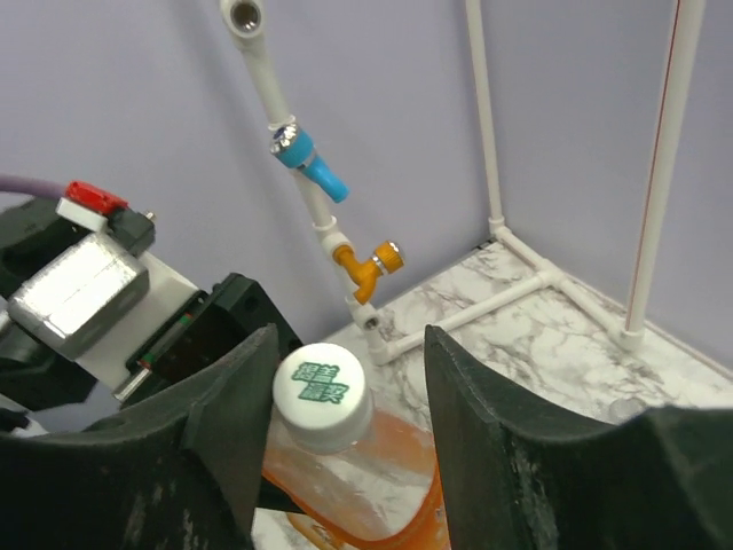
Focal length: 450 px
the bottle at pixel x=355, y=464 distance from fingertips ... 2.3 in
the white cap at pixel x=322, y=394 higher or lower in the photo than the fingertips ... lower
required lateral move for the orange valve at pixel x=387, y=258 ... right
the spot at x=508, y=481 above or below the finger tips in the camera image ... below
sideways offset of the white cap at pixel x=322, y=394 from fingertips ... left: 0.3 in
